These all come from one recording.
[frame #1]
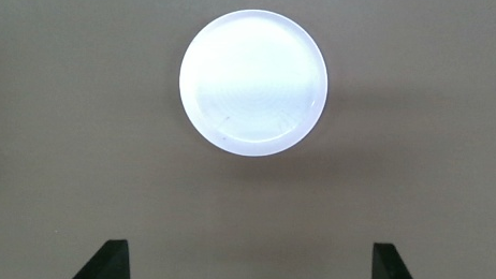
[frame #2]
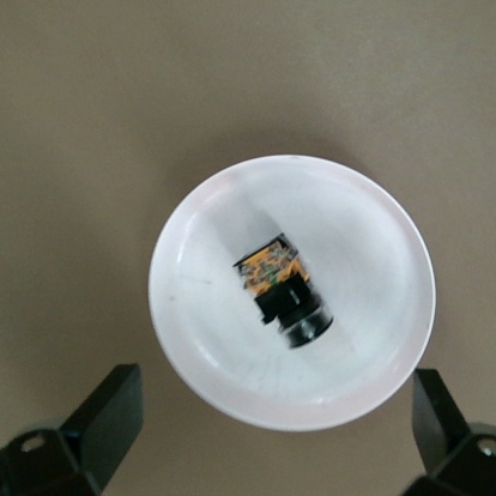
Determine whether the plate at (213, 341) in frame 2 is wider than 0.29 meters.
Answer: No.
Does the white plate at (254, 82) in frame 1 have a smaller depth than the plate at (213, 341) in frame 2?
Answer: No.
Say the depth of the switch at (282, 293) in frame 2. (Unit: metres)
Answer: Approx. 0.276 meters.
